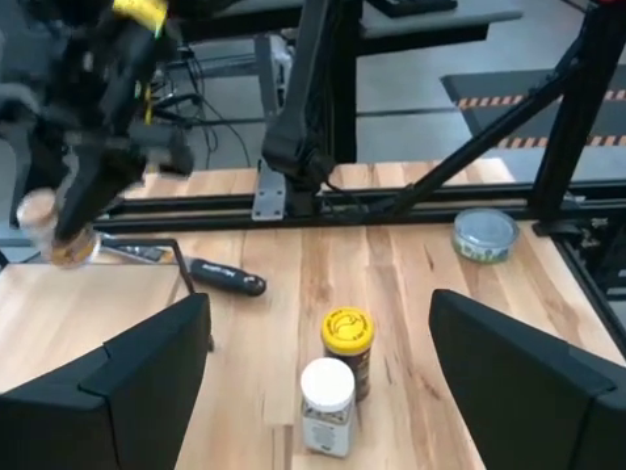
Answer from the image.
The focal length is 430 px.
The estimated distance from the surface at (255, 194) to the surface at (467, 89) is two hundred fifty centimetres.
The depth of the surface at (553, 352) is seven centimetres.
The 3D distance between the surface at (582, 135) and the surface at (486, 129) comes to twelve centimetres.
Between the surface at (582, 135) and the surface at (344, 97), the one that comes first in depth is the surface at (582, 135).
